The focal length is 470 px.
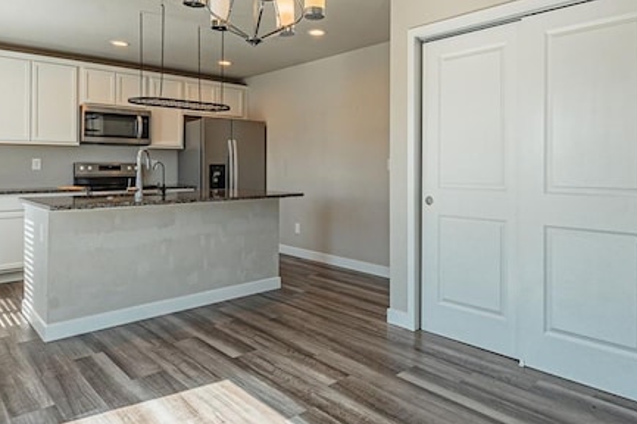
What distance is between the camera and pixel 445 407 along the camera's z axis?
233 centimetres

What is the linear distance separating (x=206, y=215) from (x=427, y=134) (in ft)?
6.49

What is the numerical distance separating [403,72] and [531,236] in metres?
1.44

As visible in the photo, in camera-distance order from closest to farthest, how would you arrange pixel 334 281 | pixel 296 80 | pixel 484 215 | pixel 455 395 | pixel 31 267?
pixel 455 395 → pixel 484 215 → pixel 31 267 → pixel 334 281 → pixel 296 80

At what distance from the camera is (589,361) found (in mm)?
2517

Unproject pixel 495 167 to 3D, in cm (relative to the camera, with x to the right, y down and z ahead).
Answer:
(111, -29, 287)

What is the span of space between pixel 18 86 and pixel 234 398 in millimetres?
4260

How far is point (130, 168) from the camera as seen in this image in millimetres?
5950

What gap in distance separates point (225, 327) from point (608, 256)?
8.20ft

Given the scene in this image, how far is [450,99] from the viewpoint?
306 cm

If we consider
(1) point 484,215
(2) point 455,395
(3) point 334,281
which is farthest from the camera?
(3) point 334,281

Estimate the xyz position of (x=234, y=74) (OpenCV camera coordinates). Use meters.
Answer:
(-1.17, -1.93, 6.45)

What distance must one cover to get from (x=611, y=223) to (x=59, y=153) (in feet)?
18.3

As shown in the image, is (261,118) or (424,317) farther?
(261,118)

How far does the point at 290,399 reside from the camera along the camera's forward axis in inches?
95.1

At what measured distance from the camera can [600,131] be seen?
2.36 metres

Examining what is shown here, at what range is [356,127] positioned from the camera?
514 cm

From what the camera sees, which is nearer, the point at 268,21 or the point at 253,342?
the point at 253,342

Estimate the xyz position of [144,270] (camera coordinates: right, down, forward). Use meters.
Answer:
(-1.33, 0.43, 3.71)

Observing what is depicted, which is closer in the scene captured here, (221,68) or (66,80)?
(66,80)

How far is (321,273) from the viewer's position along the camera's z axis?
5.16 metres

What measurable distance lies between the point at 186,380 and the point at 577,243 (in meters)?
2.25

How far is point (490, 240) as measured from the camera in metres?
2.94
